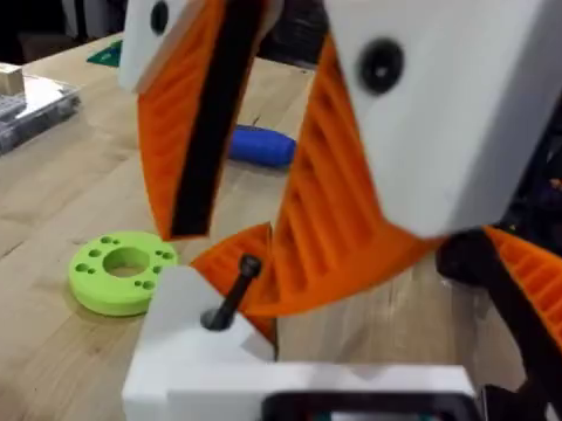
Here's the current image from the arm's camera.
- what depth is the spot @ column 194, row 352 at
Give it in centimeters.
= 8
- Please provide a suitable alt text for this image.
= A gripper with ribbed orange fingers and white parts is seen above a work surface holding a few colourful items.
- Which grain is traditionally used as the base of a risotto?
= Rice
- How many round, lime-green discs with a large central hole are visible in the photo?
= There is one such disc.
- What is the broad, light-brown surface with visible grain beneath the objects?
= A wooden tabletop
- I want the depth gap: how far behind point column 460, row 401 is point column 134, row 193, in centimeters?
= 39
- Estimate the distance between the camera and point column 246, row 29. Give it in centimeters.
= 10
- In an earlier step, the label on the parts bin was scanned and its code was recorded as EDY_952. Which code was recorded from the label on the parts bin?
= EDY_952
